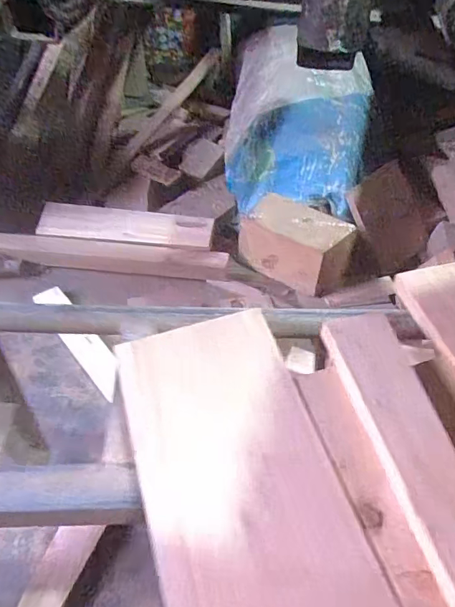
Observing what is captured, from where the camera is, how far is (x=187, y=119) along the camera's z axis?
133.2cm

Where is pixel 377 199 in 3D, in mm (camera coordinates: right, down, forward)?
(355, -247, 1141)

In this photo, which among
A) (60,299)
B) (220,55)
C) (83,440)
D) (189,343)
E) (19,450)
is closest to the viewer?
(189,343)

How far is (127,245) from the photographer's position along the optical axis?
1.057 meters

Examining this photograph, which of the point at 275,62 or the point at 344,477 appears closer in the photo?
the point at 344,477

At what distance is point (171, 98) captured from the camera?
1.483 meters

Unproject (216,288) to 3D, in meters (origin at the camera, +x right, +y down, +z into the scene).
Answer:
(-0.025, -0.033, 1.082)

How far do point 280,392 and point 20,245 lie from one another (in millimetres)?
854

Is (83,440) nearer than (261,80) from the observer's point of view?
Yes

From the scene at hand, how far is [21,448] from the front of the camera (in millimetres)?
765

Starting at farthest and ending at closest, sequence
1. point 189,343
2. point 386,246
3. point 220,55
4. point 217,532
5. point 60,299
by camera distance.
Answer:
point 220,55
point 386,246
point 60,299
point 189,343
point 217,532

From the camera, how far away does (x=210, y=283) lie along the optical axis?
1079mm

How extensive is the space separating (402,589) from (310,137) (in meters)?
0.955

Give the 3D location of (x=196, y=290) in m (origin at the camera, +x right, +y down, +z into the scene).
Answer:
(-0.070, -0.029, 1.086)

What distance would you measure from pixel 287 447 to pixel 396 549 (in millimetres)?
103

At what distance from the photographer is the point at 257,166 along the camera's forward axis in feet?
3.704

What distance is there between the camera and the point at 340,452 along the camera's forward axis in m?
0.392

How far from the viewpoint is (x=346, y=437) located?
403mm

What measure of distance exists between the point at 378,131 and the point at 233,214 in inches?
15.64

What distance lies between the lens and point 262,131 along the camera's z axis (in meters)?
1.108

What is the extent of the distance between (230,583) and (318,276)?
2.475 feet

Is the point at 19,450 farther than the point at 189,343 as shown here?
Yes

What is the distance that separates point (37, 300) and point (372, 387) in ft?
2.647
